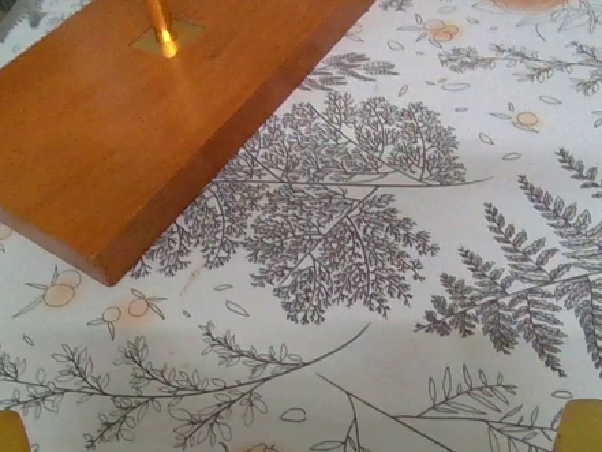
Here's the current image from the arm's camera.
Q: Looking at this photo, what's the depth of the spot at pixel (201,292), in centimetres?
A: 17.4 cm or so.
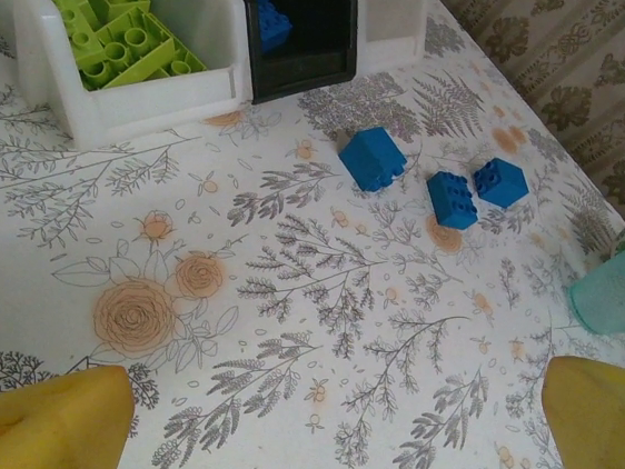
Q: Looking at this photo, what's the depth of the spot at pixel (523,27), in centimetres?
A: 62.8 cm or so.
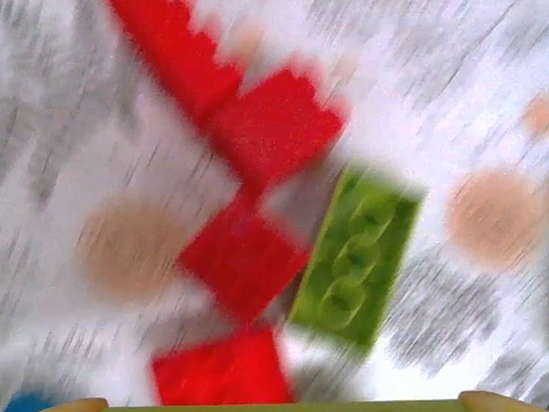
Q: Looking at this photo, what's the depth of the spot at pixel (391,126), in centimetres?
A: 21.6 cm or so.
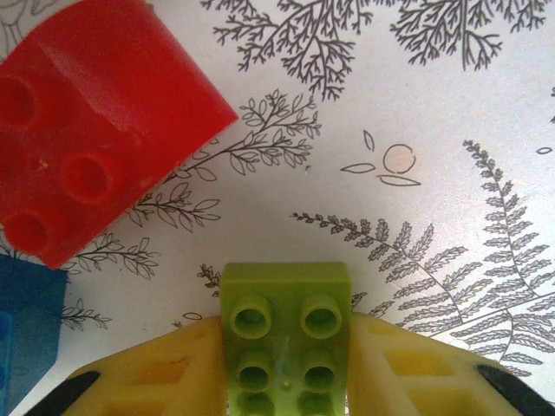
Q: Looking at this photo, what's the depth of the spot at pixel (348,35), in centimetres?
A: 7.1 cm or so.
